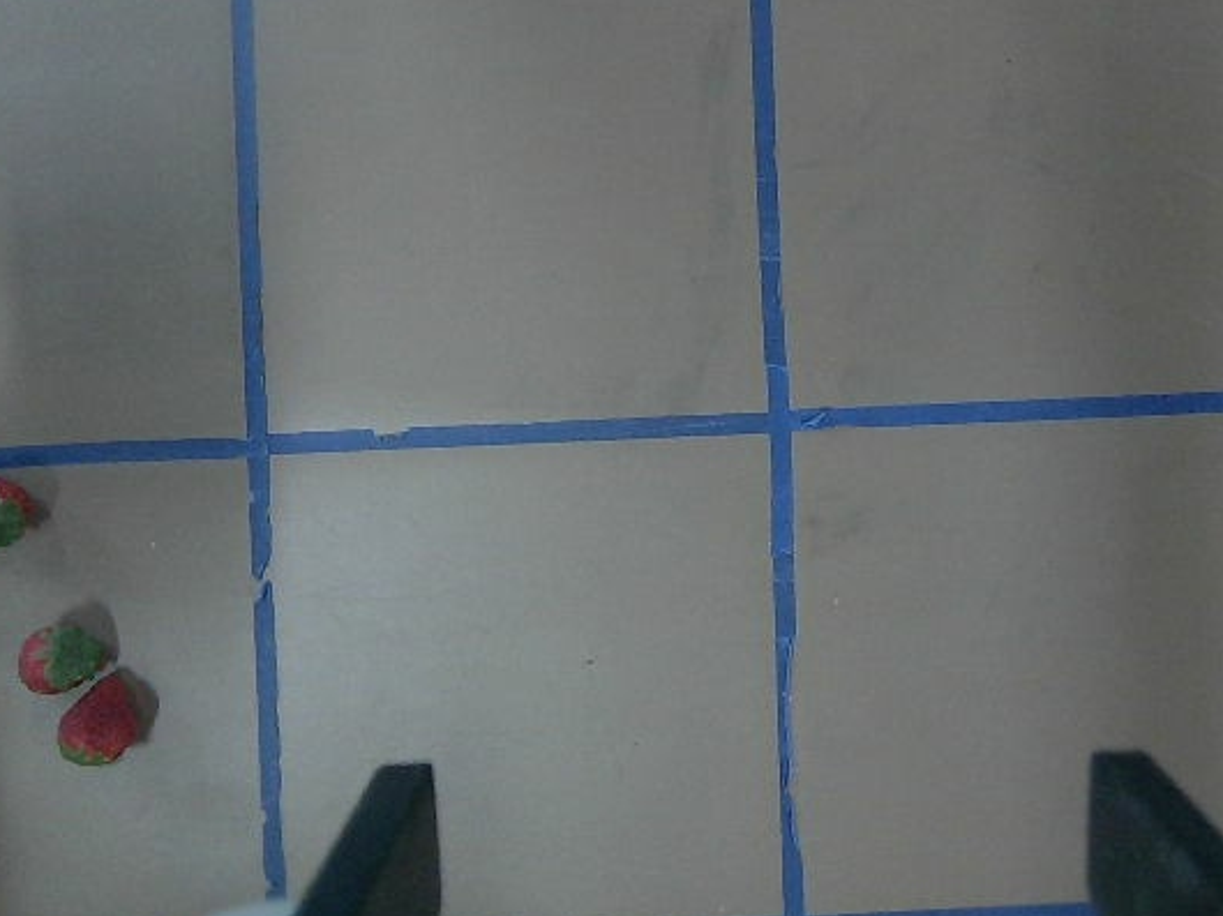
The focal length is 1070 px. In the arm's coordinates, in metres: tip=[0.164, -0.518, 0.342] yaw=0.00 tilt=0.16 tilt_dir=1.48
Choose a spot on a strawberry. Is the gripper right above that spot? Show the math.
Strawberry: pixel (63, 658)
Spot straight below the gripper: (700, 561)
Offset right in the image ≈ -0.285 m
Offset up in the image ≈ -0.036 m
Image right, in the arm's axes = (cos(yaw), sin(yaw)) = (cos(0.00), sin(0.00)) = (1.000, 0.000)
Image up, in the arm's axes = (-sin(yaw), cos(yaw)) = (0.000, 1.000)
Move = offset right × image right + offset up × image up = -0.285 × (1.000, 0.000) + (-0.036) × (0.000, 1.000) = (-0.285, -0.036) m
Target = tip + move = (0.164, -0.518) + (-0.285, -0.036) = (-0.121, -0.554) m
Length of the move = √((-0.285)² + (-0.036)²) = 0.287 m
Lined up (within 0.02 m)? 0.287 ≥ 0.02, so no
